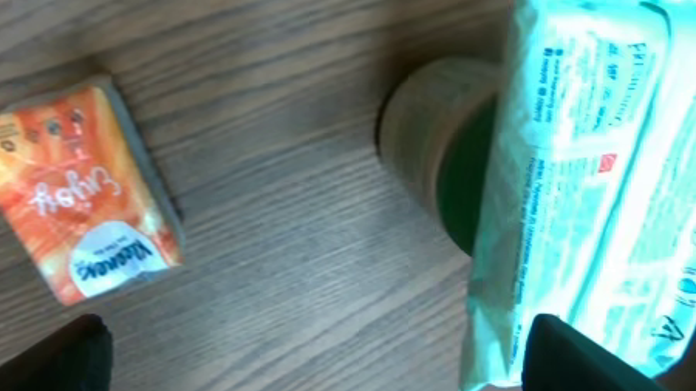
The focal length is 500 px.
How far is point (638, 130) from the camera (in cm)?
12.0
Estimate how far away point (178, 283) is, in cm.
22.7
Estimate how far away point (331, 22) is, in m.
0.201
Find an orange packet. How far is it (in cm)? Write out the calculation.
Pixel: (56, 156)
Edges: (29, 101), (116, 287)
Apparent size = √((116 − 29)² + (287 − 101)²) = 205 px
Real size ≈ 7.5 cm
Depth = focal length × real size ÷ apparent size = 500 × 7.5 ÷ 205 = 18.3 cm
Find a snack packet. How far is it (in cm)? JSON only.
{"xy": [651, 61], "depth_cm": 11.3}
